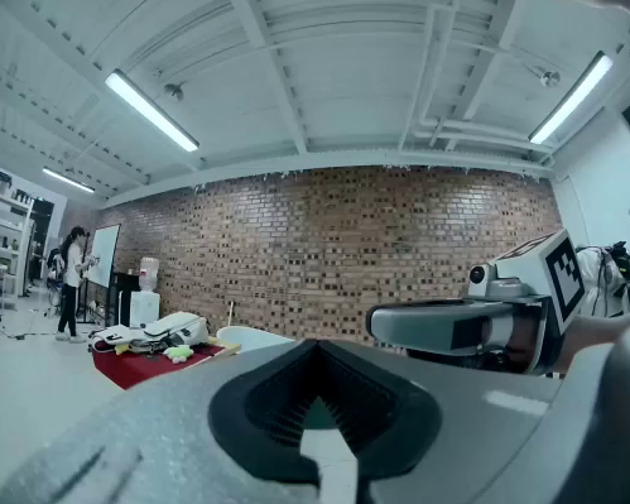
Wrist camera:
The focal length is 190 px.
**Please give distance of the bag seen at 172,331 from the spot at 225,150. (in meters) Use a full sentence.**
In the real scene, the bag seen at 172,331 and the spot at 225,150 are separated by 2.459 meters, point to point.

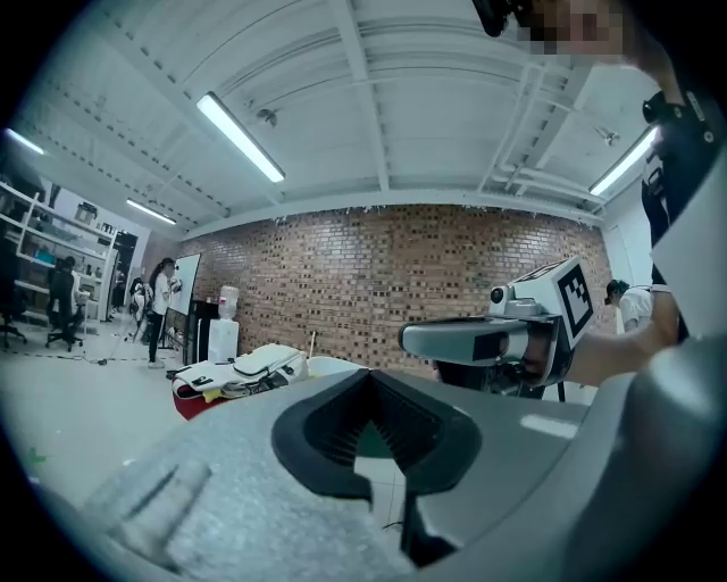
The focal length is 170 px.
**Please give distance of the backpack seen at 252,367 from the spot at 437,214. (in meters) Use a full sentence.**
In the real scene, the backpack seen at 252,367 and the spot at 437,214 are separated by 2.097 meters, point to point.

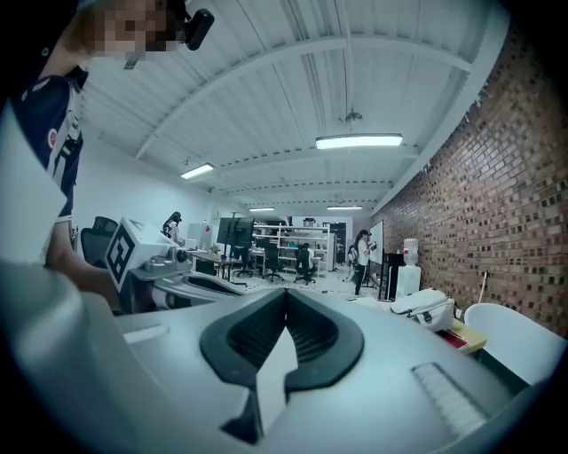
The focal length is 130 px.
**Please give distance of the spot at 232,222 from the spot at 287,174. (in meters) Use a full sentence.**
In the real scene, the spot at 232,222 and the spot at 287,174 are separated by 1.765 meters, point to point.

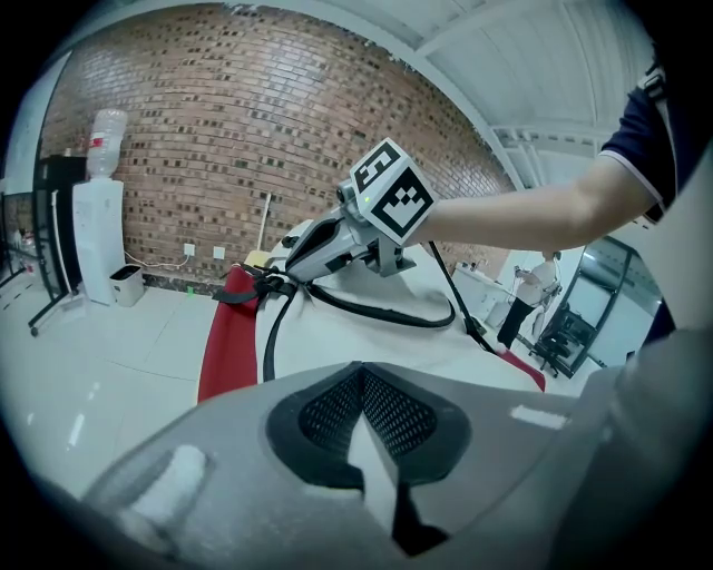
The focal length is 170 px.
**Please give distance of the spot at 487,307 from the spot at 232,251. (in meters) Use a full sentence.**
In the real scene, the spot at 487,307 and the spot at 232,251 are separated by 2.984 meters, point to point.

